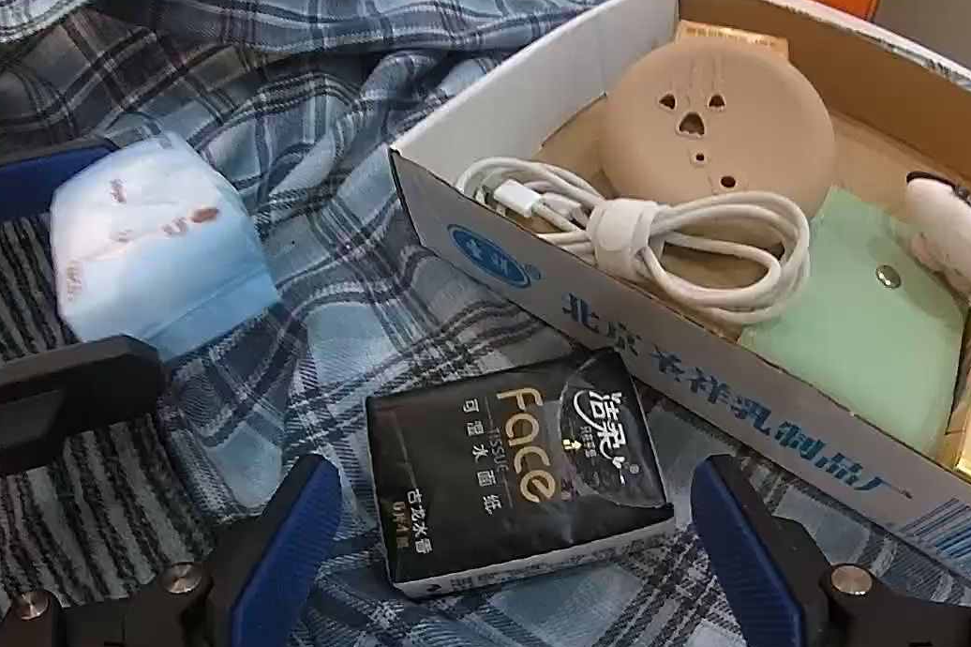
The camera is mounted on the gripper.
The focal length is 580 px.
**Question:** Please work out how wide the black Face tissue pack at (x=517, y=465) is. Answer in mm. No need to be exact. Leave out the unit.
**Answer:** 64

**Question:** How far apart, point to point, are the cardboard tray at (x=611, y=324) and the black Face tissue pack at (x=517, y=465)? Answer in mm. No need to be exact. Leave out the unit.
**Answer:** 44

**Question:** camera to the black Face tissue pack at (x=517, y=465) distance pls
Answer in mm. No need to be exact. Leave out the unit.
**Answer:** 125

